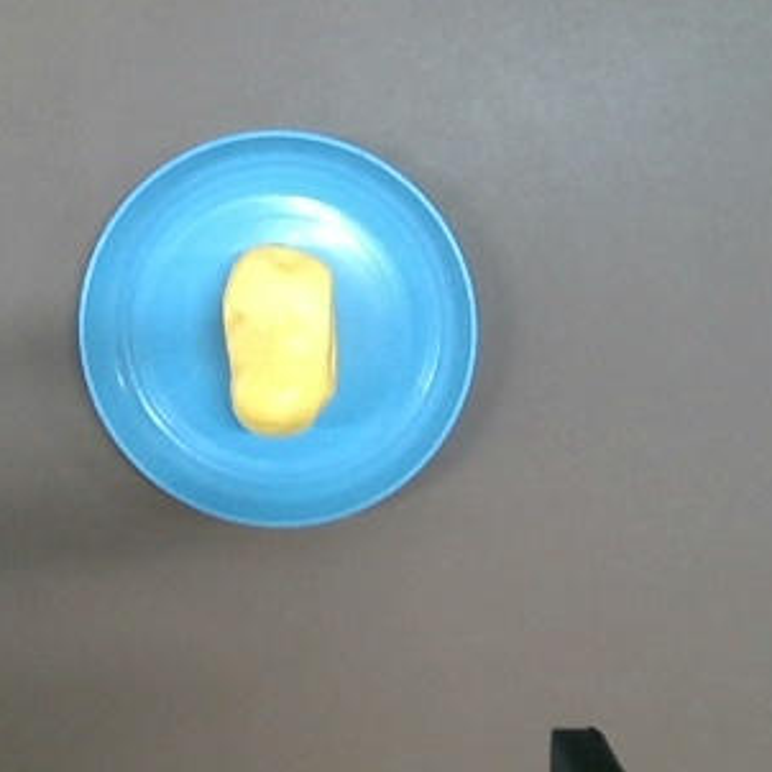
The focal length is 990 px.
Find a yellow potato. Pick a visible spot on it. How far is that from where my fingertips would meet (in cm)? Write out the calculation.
Where the fingertips would meet: pixel (260, 750), depth ≈ 16.4 cm
Yellow potato: pixel (277, 297), depth ≈ 46.1 cm
Ahead = object depth − fingertip depth = 46.1 − 16.4 = 29.7 cm
Right of the fingertips ≈ -1.2 cm
Down from the fingertips ≈ -10.3 cm
Distance = √(ahead² + right² + down²) = √(29.7² + (-1.2)² + (-10.3)²) = 31.5 cm
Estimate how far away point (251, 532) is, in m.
0.534
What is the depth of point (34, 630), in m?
0.547
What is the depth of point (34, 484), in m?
0.531
